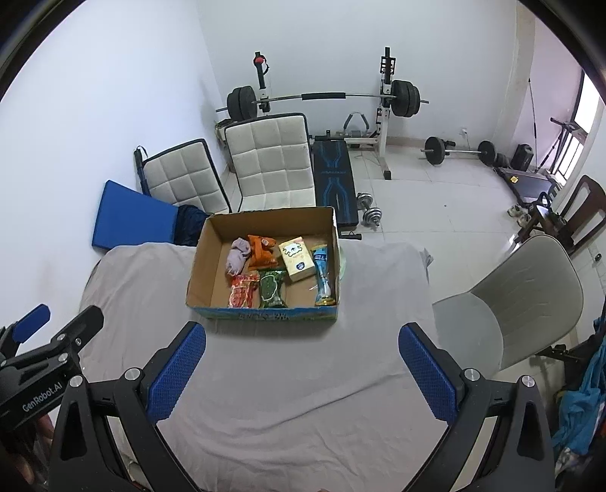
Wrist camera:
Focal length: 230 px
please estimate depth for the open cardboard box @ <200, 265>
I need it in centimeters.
53.4 cm
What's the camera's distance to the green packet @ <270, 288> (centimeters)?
51.9 cm
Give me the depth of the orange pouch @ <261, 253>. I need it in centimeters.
57.2 cm
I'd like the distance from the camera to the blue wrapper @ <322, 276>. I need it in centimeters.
53.1 cm
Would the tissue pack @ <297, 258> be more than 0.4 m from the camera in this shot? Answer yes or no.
yes
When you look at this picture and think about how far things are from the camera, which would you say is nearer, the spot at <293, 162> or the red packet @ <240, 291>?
the red packet @ <240, 291>
